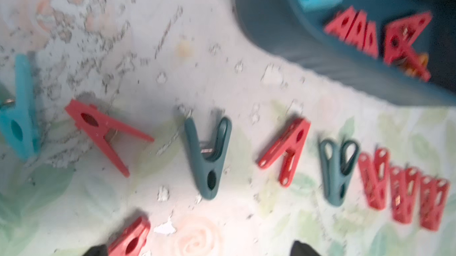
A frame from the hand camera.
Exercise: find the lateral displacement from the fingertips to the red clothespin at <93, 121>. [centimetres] About 6.6 cm left, I think.
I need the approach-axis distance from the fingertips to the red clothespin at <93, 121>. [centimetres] Roughly 6.1 cm ahead of the tips.
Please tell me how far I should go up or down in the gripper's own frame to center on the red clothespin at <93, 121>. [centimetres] Go 2.4 cm up.
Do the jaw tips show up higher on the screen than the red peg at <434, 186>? No.
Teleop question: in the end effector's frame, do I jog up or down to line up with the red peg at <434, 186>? It's down.
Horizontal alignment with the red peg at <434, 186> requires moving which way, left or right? Right.
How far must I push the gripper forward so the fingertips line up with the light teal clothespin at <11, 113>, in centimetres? 5.0 cm.
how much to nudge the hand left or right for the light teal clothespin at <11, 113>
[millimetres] Maybe 104 mm left.
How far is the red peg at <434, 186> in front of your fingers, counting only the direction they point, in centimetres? Still 12.5 cm.
